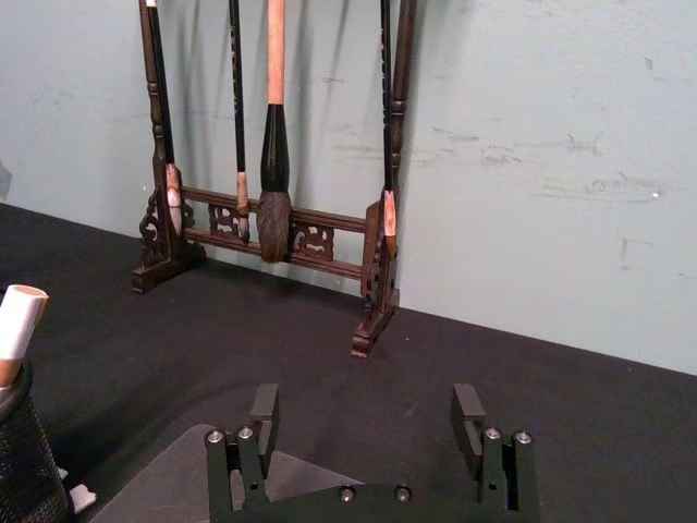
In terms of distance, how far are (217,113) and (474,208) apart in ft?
0.972

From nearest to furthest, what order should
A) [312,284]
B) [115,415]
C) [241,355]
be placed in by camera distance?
[115,415] < [241,355] < [312,284]

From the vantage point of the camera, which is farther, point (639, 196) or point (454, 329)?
point (454, 329)

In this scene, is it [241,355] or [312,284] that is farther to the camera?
[312,284]

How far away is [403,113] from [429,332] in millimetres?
199

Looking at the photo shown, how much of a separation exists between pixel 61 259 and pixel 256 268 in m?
0.241

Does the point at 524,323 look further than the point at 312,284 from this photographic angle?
No

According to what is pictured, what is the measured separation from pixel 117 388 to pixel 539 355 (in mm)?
347

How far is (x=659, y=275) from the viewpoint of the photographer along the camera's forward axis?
336mm

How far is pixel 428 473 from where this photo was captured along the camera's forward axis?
262 millimetres

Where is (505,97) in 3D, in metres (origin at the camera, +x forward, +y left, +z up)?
(0.341, -0.128, 0.131)

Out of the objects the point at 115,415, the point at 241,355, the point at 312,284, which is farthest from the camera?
the point at 312,284

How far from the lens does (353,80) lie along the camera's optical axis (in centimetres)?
39.0

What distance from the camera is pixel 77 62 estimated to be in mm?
539

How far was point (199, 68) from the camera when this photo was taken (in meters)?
0.460

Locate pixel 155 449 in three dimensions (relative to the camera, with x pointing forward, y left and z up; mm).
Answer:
(272, 122, -120)

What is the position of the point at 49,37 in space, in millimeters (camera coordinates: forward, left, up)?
(543, 379, 287)

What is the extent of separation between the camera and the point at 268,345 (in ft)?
1.243

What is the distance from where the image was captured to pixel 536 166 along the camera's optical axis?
1.143 feet

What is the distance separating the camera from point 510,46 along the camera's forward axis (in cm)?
32.7

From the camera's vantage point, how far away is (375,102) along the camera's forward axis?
38.8cm

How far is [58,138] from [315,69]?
434 mm

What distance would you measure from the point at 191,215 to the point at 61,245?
21.8 centimetres
